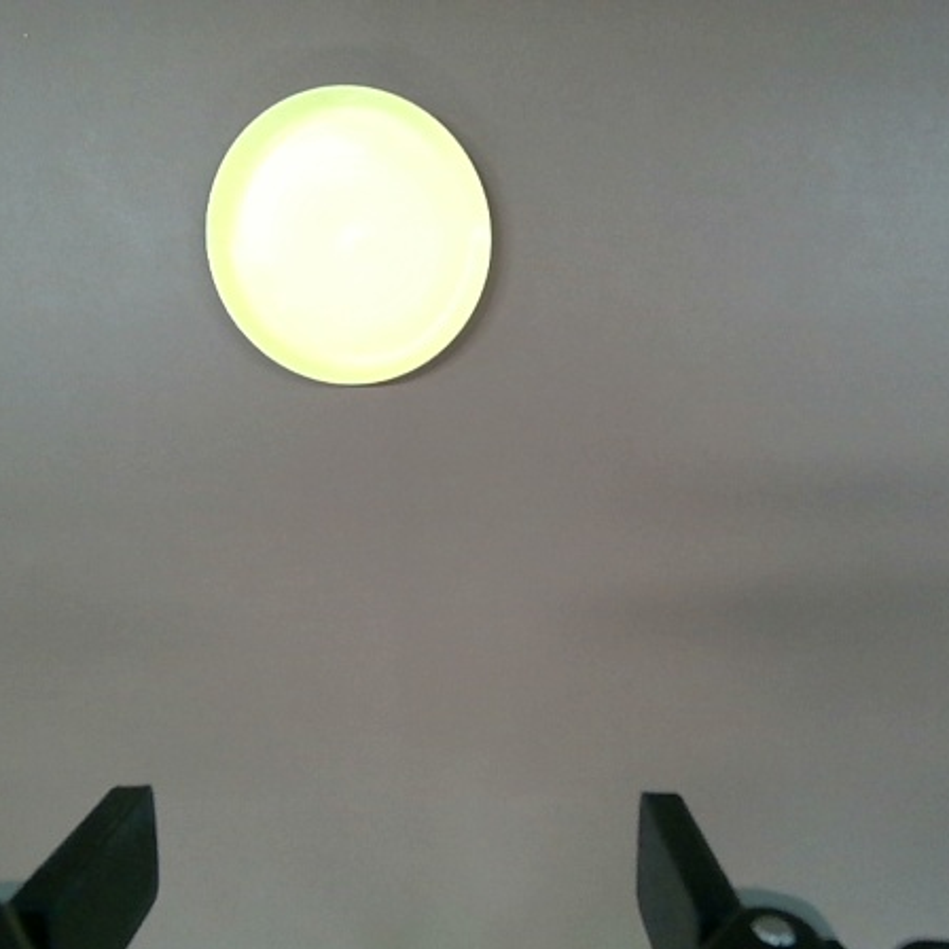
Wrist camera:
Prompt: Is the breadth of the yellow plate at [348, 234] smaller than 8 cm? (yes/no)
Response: no

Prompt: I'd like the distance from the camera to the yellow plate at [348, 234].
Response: That's 53.7 cm.

